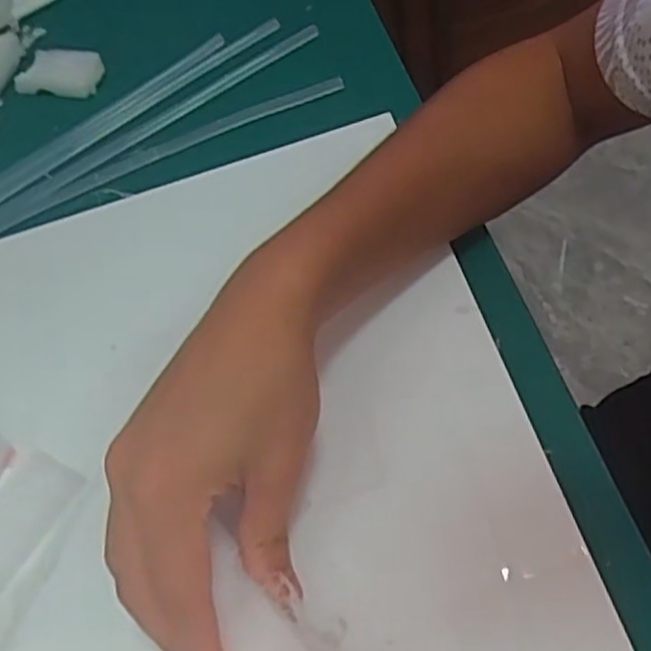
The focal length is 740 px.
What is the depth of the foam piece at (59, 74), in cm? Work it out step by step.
Edge pixels: (16, 75), (99, 83)
Physical size ≈ 5.6 cm
Size in the image = sqrt((99 - 16)^2 + (83 - 75)^2) = 83 px
Depth = focal length * physical size / size in the image = 740 * 5.6 / 83 = 49.9 cm
